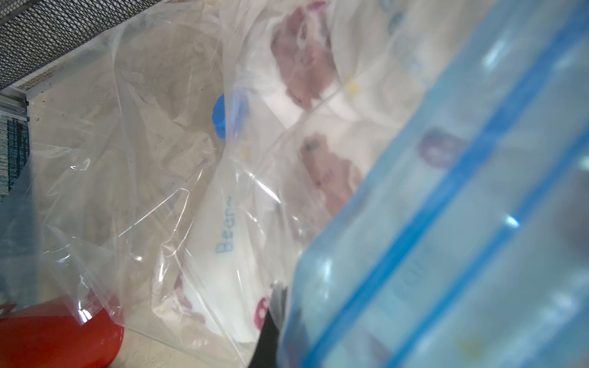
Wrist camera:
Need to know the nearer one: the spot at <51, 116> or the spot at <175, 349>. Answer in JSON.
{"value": "spot at <175, 349>"}
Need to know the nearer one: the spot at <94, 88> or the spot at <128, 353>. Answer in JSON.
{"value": "spot at <128, 353>"}
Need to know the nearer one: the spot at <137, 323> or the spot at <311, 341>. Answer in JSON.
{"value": "spot at <311, 341>"}
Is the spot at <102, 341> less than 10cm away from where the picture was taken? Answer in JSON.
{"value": false}
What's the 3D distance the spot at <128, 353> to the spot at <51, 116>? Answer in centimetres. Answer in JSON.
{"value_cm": 33.9}
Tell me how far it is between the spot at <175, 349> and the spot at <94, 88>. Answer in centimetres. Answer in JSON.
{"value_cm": 34.8}
